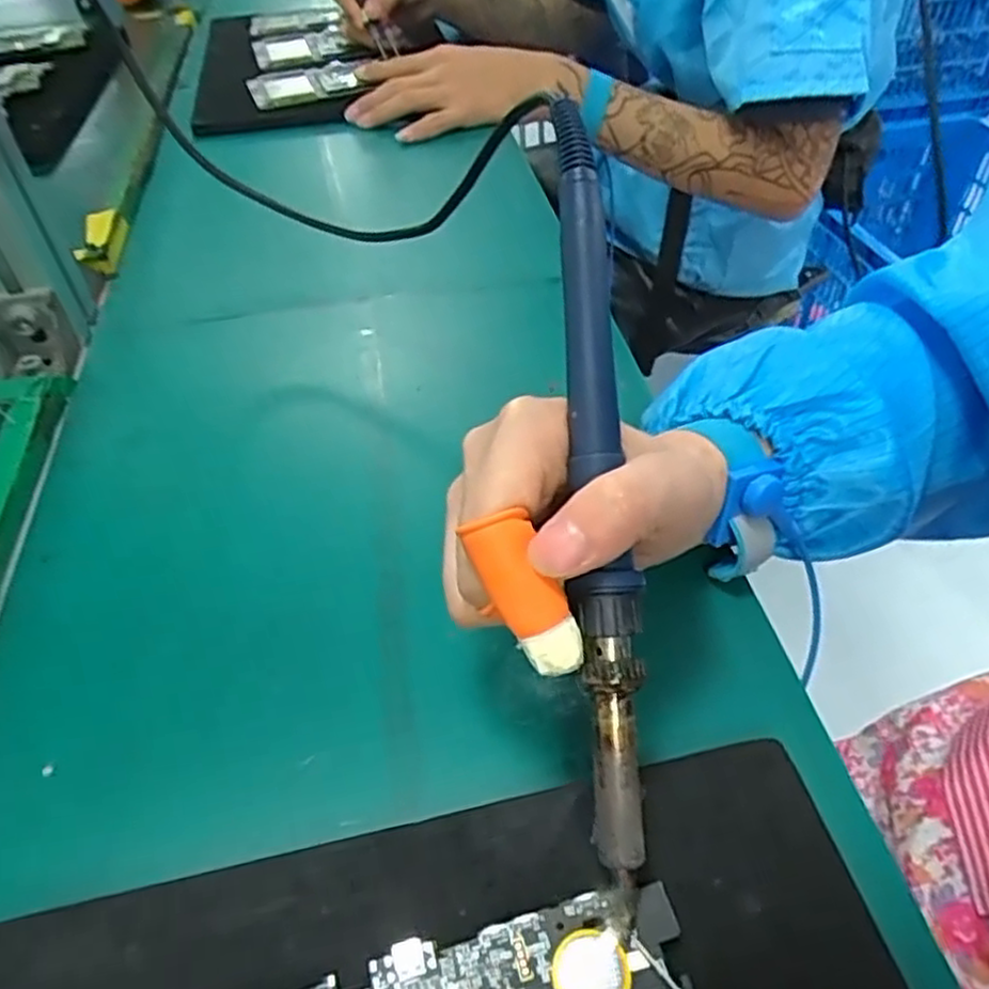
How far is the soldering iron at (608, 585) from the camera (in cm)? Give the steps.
Edge pixels: (592, 156), (614, 938)
Physical size parallel to the image plane ≈ 22.6 cm
Size in the image = √((614 - 592)² + (938 - 156)²) = 782 px
Focal length ≈ 740 px
Distance = focal length × physical size / size in the image = 740 × 22.6 / 782 = 21.4 cm
